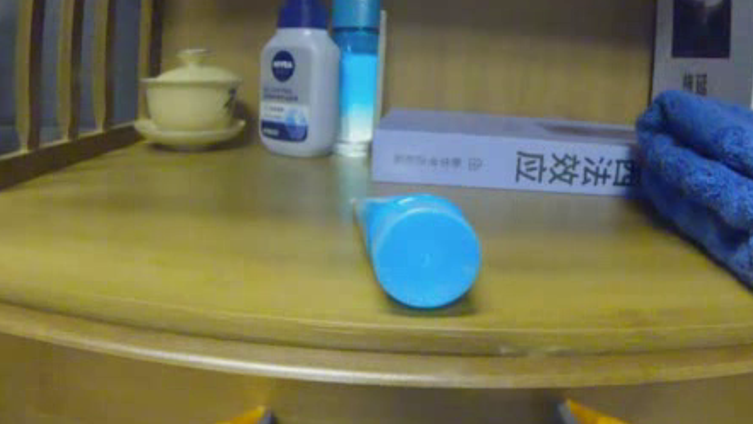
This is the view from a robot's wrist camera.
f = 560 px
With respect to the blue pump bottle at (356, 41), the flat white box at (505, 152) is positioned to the right in the frame.
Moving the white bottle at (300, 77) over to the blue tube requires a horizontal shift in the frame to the right.
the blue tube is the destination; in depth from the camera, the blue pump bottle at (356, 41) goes closer
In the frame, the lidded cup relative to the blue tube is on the left.
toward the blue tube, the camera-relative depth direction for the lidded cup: closer
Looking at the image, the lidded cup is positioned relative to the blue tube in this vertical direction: up.
